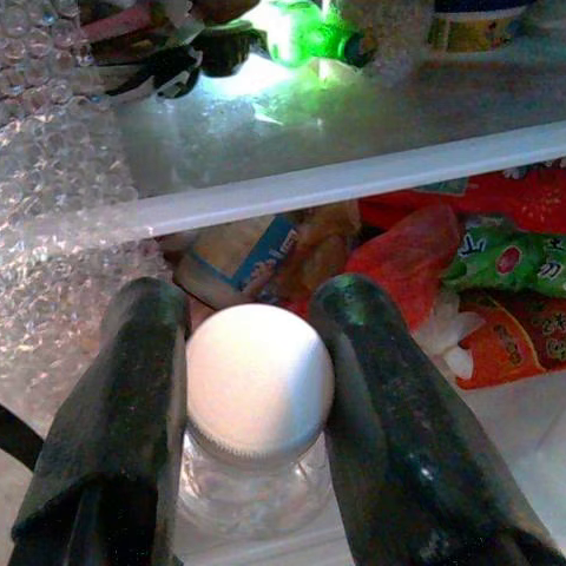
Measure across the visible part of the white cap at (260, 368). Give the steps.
Actual span ≈ 2.7 cm
Opposite edges: (260, 304), (260, 461)
Apparent span = 461 − 304 = 157 px
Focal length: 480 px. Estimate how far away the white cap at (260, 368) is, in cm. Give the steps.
Distance from the camera = focal length × actual span ÷ apparent span = 480 × 2.7 ÷ 157 = 8.3 cm
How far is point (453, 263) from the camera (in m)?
0.383
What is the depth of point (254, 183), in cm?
27.7
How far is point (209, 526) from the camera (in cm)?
11.3
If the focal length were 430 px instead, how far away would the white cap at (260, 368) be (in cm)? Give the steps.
Distance from the camera = focal length × actual span ÷ apparent span = 430 × 2.7 ÷ 157 = 7.4 cm
